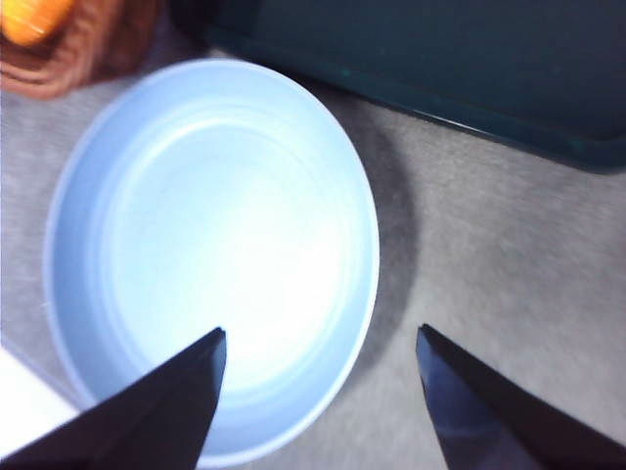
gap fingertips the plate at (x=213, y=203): 14.4 cm
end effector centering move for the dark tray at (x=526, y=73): 8.8 cm right; 6.7 cm up
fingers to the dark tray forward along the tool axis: 9.8 cm
